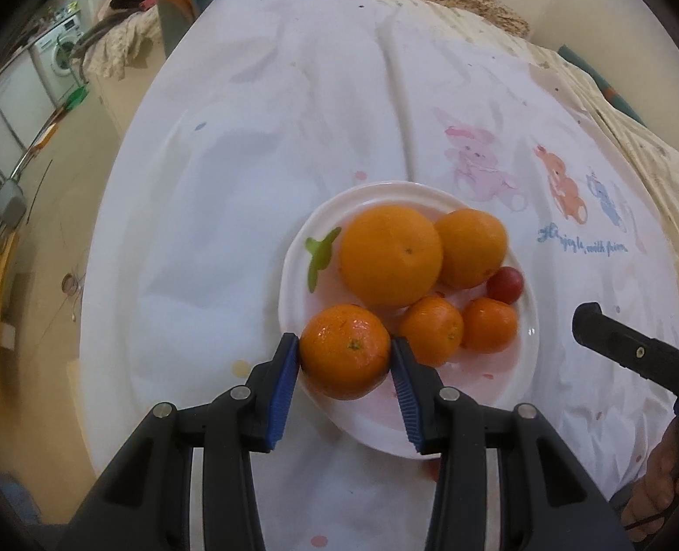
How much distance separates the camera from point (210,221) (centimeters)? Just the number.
15.2
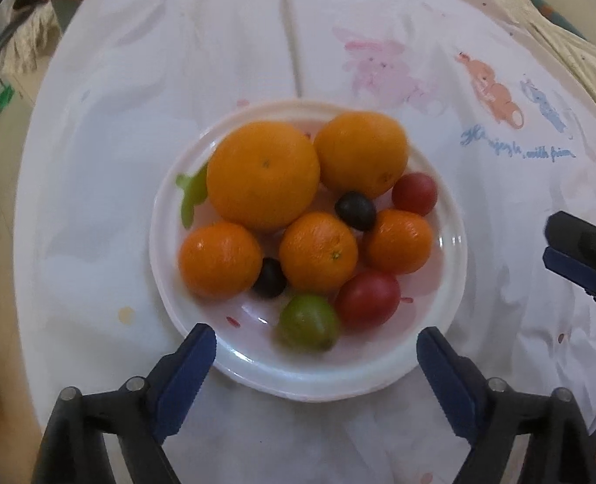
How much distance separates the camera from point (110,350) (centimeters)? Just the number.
11.3
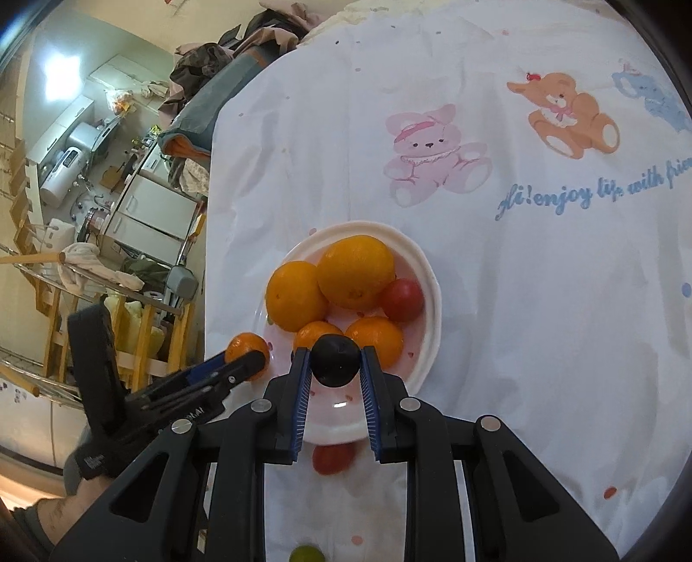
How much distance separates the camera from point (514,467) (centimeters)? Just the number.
4.7
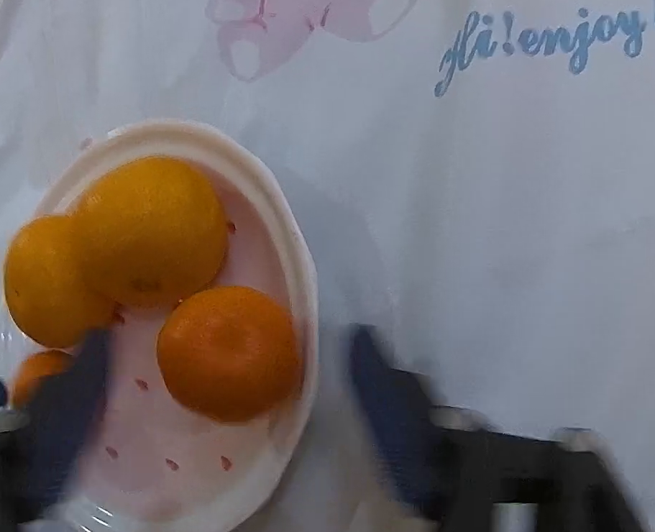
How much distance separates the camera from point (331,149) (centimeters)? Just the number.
16.2
